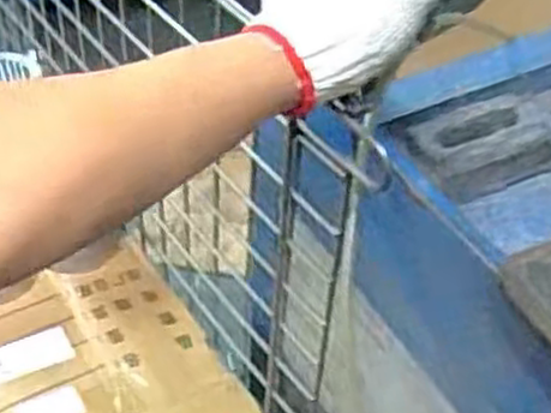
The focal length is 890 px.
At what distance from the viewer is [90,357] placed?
0.833 metres

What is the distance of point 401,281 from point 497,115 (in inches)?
7.59

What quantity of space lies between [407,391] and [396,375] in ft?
0.049

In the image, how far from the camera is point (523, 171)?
2.555 ft

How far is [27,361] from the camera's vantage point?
82.2 cm

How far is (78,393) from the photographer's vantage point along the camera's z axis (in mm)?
801

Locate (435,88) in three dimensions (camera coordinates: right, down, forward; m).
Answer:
(0.139, -0.106, 0.833)

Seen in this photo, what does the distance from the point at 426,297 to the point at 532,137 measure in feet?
0.649

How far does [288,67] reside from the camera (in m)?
0.478

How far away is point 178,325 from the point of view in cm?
88.1

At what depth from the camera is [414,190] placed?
57.4cm

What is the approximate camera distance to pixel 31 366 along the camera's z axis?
81.9 centimetres

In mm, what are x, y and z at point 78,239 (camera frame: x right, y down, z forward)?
(-98, 16, 429)

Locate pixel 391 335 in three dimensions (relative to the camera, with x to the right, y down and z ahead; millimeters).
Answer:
(85, 99, 697)

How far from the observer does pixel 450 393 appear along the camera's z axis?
25.63 inches
